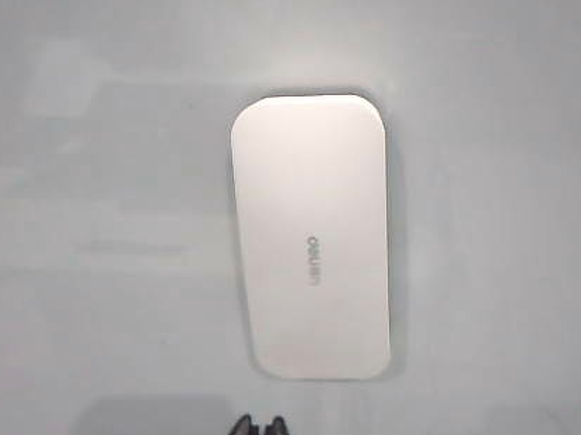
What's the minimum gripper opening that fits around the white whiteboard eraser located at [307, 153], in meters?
Approximately 0.061 meters.
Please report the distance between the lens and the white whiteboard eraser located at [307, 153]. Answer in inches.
Approximately 9.8 inches.
